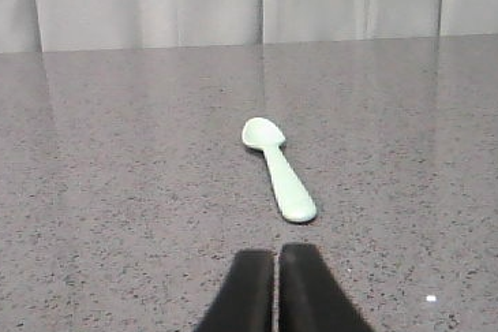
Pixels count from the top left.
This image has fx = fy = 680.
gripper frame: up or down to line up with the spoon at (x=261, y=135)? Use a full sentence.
To aim directly at the spoon at (x=261, y=135), the end effector must shift, in its own frame, down.
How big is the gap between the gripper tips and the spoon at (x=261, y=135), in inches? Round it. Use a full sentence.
Distance from the claw tips to the spoon at (x=261, y=135) is estimated at 16 inches.
